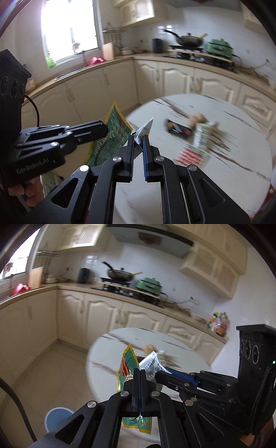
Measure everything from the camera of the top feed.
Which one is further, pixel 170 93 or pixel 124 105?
pixel 124 105

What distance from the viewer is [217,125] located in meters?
0.261

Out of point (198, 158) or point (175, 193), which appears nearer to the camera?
point (175, 193)

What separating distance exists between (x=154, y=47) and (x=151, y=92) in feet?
2.309

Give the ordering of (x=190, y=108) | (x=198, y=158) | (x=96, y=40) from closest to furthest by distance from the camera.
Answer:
(x=198, y=158), (x=190, y=108), (x=96, y=40)

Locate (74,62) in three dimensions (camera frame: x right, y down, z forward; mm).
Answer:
(-864, -668, 1194)

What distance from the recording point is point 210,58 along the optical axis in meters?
0.779

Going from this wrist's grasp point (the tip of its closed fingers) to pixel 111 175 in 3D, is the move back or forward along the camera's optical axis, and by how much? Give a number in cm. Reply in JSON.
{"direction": "back", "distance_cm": 7.1}

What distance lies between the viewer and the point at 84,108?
1081mm

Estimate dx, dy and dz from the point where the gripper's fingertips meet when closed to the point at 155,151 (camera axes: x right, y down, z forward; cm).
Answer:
(1.6, 0.0, -3.9)

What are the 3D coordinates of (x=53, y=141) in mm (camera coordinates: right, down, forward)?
(-84, 30, 79)

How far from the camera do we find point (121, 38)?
1508mm

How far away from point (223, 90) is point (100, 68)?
1146 millimetres

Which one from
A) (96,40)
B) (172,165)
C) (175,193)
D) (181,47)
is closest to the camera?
(175,193)

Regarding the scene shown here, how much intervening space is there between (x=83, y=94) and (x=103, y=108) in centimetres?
32.8

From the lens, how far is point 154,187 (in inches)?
6.38

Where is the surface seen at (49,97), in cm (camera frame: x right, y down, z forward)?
(-83.0, -13.1, 76.6)

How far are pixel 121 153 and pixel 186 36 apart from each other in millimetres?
1077

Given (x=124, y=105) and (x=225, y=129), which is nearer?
(x=225, y=129)

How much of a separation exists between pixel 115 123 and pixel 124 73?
1200 millimetres

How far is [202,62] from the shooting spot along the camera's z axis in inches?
26.86

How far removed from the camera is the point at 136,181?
178mm

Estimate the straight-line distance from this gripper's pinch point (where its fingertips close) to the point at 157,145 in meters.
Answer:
0.135

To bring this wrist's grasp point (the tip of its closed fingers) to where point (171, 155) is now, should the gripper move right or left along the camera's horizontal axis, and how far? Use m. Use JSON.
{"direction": "right", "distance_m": 0.077}

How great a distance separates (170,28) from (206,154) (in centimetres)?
158.1

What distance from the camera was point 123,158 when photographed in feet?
0.266

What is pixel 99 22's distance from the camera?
117.7 centimetres
